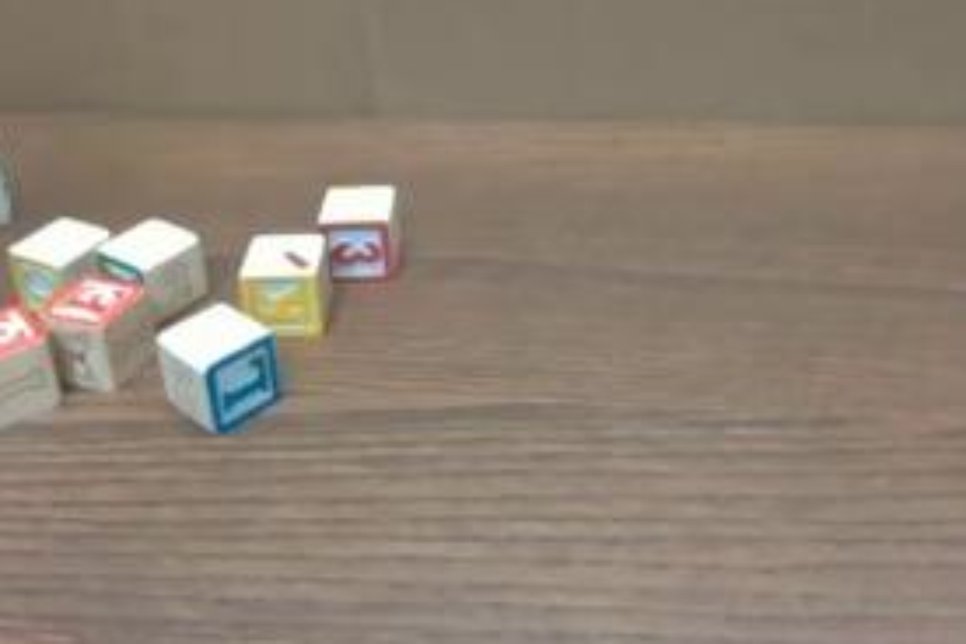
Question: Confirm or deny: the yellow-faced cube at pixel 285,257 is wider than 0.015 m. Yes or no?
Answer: yes

